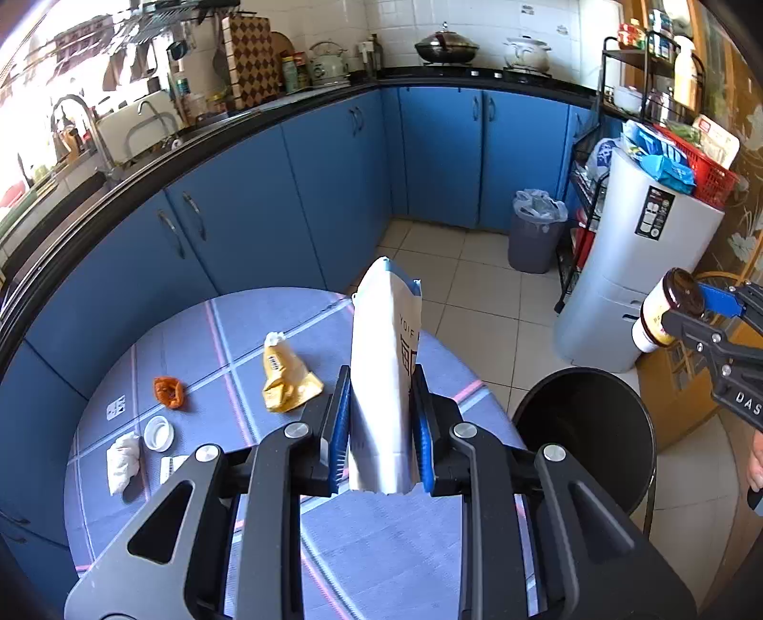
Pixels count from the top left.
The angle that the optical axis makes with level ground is 48°.
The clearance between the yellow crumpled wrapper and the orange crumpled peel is 4.1 inches.
